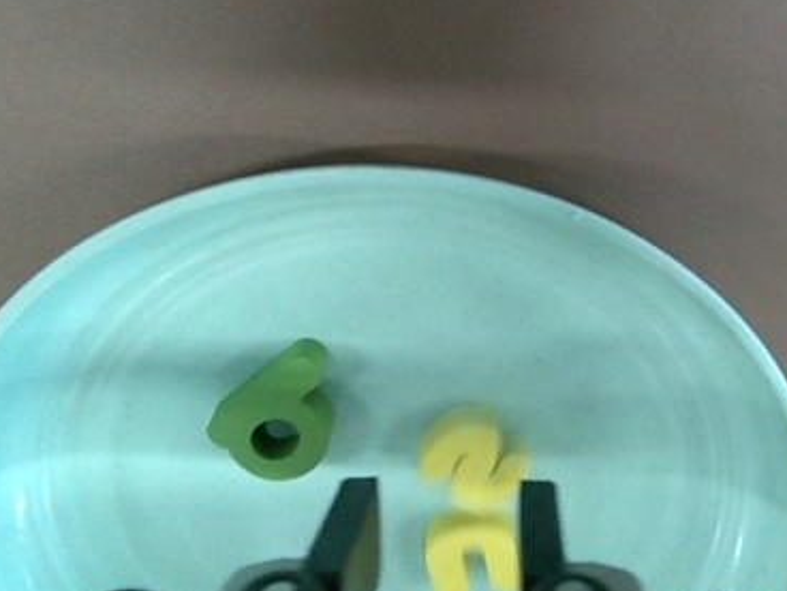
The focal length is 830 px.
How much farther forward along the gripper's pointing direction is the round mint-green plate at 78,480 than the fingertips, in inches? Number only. 1.2
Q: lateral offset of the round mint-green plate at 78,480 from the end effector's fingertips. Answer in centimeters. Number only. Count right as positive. -9.1
